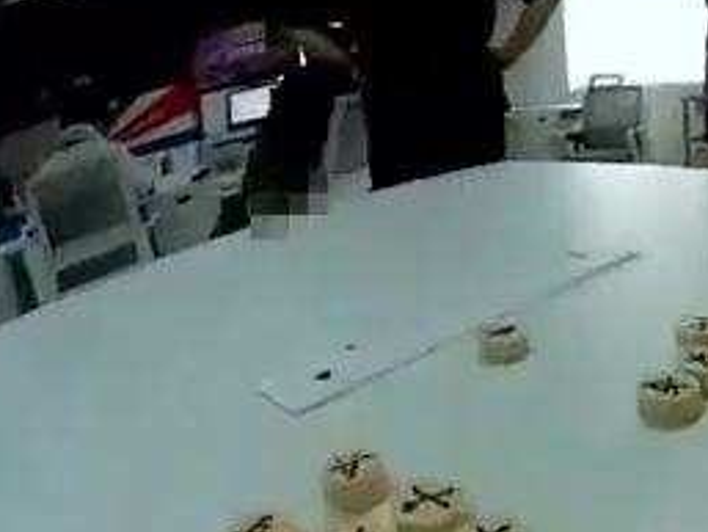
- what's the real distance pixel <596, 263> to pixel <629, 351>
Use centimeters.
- 16.0cm
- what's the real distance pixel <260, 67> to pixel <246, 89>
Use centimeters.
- 13.3cm
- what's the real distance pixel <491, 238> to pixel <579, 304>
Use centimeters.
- 21.2cm
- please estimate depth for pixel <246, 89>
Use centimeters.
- 298.9cm
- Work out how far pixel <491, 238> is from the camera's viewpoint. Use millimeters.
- 548mm
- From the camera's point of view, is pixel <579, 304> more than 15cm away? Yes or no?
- yes
